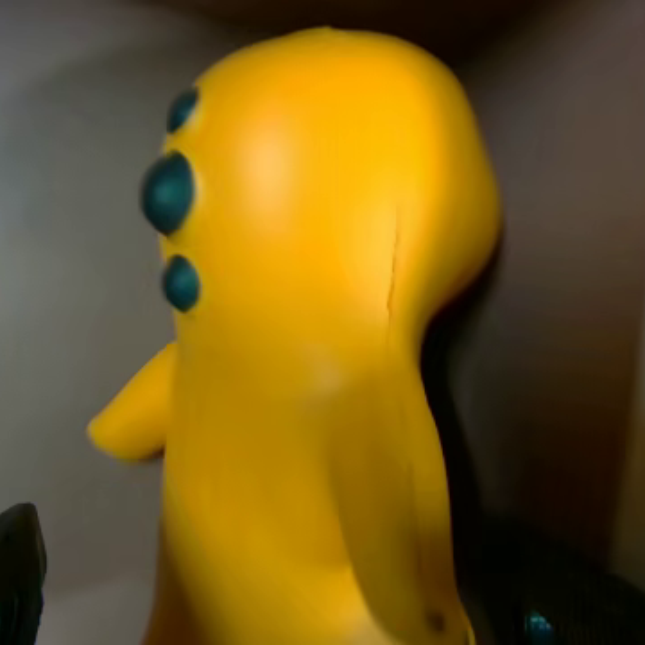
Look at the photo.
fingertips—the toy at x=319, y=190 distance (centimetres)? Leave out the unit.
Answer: 5.5
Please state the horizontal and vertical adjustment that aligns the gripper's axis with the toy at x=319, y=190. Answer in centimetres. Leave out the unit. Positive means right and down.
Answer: (0.6, -5.4)
